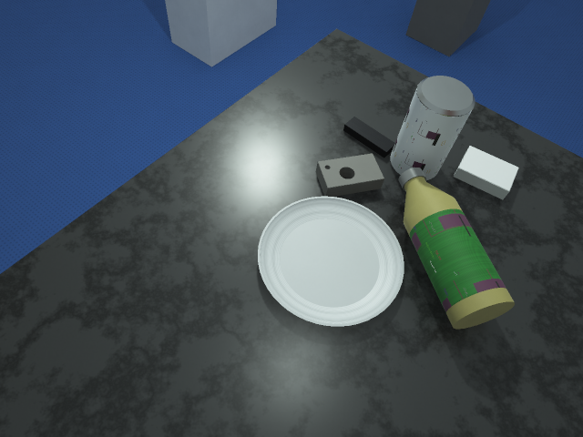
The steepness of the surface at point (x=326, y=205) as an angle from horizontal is 27°.
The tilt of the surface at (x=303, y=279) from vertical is 90°.
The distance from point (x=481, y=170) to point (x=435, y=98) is 14 centimeters.
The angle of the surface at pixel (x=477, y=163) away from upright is 90°.
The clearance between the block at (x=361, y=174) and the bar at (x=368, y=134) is 2 centimeters.
